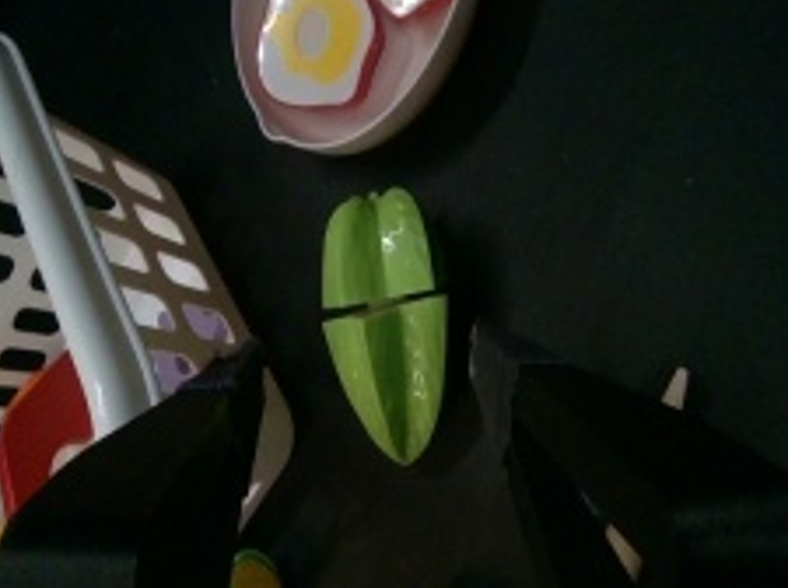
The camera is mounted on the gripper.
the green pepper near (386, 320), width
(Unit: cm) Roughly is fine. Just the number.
5

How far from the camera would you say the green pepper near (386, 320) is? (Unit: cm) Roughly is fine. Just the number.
20

